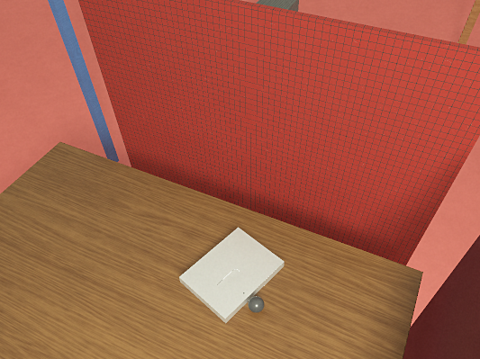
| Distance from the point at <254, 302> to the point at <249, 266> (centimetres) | 11.1 centimetres |
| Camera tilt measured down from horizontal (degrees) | 46 deg |
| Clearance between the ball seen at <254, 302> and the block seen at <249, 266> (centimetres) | 0.7 centimetres |
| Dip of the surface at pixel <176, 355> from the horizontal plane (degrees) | 0 deg |
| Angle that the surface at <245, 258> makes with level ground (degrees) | 0 deg |
